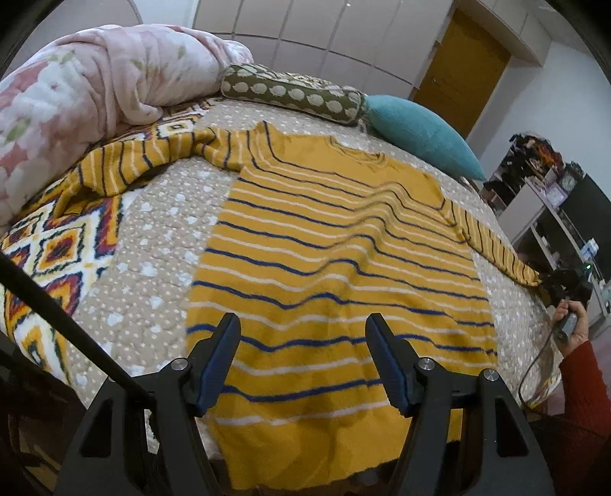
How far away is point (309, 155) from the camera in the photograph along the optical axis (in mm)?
384

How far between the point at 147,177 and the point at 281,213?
200mm

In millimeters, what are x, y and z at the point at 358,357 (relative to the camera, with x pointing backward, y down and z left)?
(-176, 83, -45)

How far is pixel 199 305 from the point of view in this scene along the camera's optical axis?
16.0 cm

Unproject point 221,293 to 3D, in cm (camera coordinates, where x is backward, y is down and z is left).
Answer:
(-17.6, 2.9, 6.5)

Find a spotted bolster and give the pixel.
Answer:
[294, 91]

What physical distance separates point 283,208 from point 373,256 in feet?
0.393

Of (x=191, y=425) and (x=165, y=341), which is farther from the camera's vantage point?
(x=165, y=341)

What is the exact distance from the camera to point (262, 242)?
0.775ft

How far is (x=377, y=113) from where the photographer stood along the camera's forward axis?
1.642 feet

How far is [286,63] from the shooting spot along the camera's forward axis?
153.4 centimetres

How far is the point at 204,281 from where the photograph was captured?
7.07 inches

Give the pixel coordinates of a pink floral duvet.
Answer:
(88, 87)

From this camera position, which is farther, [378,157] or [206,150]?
[378,157]

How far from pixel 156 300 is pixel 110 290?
0.158ft

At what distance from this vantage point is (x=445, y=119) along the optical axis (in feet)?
7.441

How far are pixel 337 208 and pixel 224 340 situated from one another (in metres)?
0.252

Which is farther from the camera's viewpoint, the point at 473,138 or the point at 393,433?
the point at 473,138

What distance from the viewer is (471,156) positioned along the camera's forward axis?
526mm

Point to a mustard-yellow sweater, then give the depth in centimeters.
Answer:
[336,263], 21.7 centimeters

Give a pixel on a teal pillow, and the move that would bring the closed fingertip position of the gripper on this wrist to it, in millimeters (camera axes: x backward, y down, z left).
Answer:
(420, 129), offset (-387, -379, -318)
